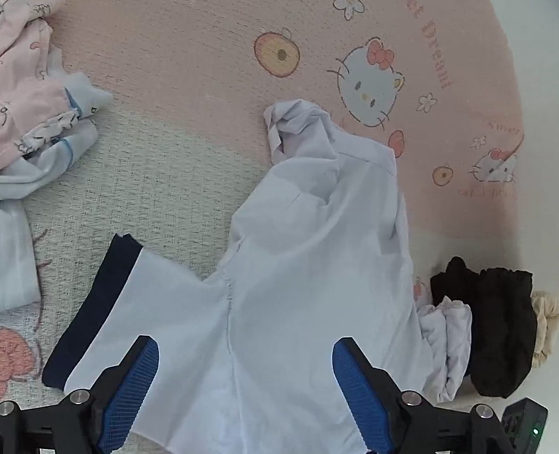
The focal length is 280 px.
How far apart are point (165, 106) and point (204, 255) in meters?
0.137

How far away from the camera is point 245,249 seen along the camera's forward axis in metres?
0.202

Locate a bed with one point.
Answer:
(166, 190)

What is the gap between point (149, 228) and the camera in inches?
7.04

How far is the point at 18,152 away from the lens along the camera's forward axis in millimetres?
104

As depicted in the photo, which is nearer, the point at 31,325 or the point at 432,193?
the point at 31,325

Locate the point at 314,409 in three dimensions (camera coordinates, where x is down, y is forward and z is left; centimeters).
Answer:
(15.4, 20.3, -3.5)

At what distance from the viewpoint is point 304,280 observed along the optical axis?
235 mm

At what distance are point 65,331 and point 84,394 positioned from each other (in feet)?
0.284

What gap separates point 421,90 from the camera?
47.7cm

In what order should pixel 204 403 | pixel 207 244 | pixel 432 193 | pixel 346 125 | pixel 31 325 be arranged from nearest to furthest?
pixel 31 325 < pixel 204 403 < pixel 207 244 < pixel 346 125 < pixel 432 193

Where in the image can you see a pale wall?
[558, 103]

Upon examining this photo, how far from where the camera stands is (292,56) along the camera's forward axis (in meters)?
0.330

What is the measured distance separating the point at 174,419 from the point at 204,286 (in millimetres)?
91

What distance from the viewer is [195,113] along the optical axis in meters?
0.238

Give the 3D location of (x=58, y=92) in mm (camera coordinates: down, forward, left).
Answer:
(-93, 123, 135)

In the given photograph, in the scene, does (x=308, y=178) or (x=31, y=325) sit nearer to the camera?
(x=31, y=325)

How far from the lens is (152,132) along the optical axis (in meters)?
0.202

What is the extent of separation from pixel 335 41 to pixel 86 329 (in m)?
0.456
